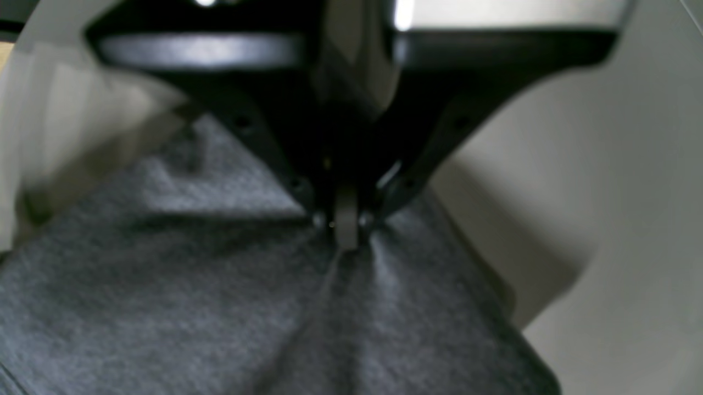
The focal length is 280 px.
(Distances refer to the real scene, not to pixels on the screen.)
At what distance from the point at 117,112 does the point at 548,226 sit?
0.16 meters

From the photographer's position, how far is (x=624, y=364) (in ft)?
0.35

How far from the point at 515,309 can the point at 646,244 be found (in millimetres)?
50

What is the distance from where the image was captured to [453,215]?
0.11 meters

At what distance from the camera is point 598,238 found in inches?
4.05

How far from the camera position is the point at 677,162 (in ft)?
0.32

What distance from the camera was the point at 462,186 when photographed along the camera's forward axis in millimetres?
105

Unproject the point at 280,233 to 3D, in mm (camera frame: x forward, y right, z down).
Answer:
(112, -29, 15)

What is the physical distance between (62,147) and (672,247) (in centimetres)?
22.8

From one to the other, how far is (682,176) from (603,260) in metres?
0.04

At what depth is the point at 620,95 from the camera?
0.10m

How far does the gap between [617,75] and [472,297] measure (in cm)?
8.8

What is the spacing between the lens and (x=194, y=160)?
0.355 feet

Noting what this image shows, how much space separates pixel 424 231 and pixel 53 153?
0.15m

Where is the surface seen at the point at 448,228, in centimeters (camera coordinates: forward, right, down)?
(10.6, 3.7, 1.2)

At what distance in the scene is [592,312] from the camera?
4.18 inches

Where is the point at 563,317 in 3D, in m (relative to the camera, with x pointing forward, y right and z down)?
(0.107, 0.077, 0.044)

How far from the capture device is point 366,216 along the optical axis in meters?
0.09
